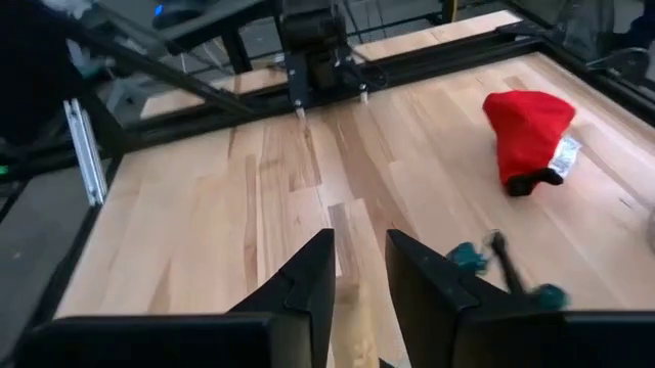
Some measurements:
[request] How far does the surface at (63,254) sit from the surface at (533,284)? (Unit: inches) Number only.
[reply] 21.3
[request] What's the distance between the surface at (511,46) and the surface at (313,250)? (Unit: inches) Number only.
[reply] 24.4
[request] Which has more distance from the camera: the surface at (313,250) or the surface at (596,97)?
[reply] surface at (596,97)
[request] Depth comparison between the surface at (63,254) and the surface at (511,46): which is farther?
[reply] surface at (511,46)
